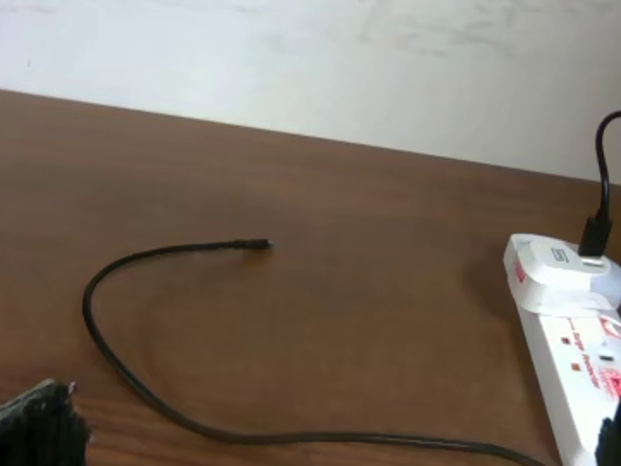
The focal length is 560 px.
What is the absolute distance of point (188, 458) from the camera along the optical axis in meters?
0.277

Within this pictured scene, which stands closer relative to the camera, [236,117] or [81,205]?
[81,205]

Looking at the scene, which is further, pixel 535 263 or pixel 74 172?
pixel 74 172

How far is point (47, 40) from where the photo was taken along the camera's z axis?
0.597 metres

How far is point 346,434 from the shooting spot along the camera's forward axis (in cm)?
29.7

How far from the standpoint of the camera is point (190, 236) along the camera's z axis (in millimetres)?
435

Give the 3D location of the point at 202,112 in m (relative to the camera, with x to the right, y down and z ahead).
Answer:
(-0.119, -0.134, 0.621)

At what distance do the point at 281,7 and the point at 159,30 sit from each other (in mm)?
130

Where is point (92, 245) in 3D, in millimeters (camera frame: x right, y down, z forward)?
(-157, 8, 414)

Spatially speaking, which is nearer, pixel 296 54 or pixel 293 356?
pixel 293 356

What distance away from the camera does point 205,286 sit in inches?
15.25

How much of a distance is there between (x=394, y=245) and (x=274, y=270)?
10.7 cm

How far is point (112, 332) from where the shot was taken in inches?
13.51

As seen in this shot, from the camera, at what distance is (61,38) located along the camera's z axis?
23.37 inches

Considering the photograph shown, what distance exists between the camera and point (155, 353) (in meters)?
0.332

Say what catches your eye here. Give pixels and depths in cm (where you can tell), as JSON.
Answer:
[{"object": "socket", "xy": [578, 351], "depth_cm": 32.8}, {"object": "cable", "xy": [98, 339]}]

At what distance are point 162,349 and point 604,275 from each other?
0.909 ft

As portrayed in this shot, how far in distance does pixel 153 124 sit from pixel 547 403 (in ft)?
1.532
